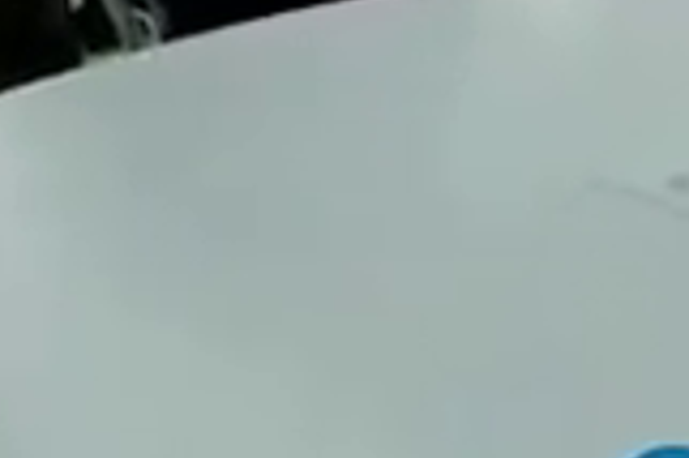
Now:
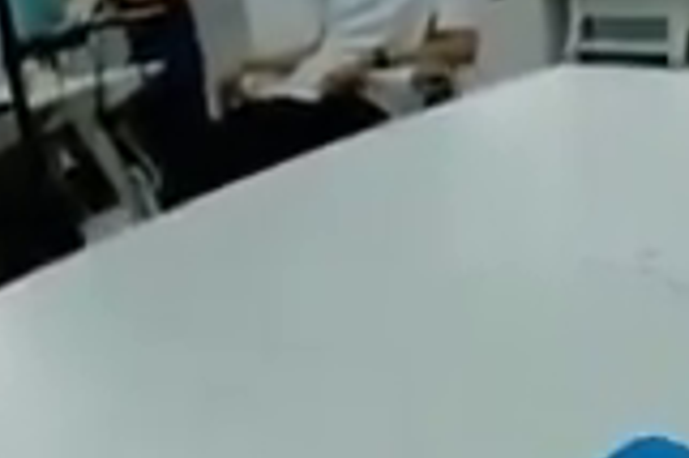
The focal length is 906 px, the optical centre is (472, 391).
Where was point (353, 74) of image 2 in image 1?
out of view
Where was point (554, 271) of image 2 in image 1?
[567, 183]
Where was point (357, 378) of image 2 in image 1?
[304, 279]
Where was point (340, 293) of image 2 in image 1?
[307, 170]
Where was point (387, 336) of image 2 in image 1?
[352, 230]
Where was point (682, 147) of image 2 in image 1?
out of view
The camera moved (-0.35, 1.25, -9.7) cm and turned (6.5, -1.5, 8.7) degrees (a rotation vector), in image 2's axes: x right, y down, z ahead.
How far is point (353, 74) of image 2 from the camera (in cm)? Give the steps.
Same point in image 1: out of view, so can't triangulate
Estimated depth ≈ 204.7 cm
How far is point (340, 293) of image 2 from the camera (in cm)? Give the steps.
Same point in image 1: (307, 170)
Lens distortion: too large to triangulate
Estimated depth ≈ 57.7 cm
